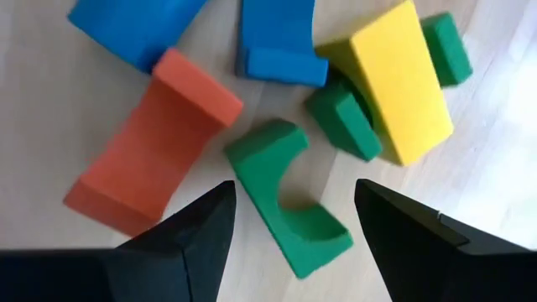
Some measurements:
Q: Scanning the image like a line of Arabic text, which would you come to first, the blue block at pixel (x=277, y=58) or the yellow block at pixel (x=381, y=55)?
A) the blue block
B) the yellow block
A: B)
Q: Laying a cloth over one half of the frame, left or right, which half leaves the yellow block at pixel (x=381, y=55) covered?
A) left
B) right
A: B)
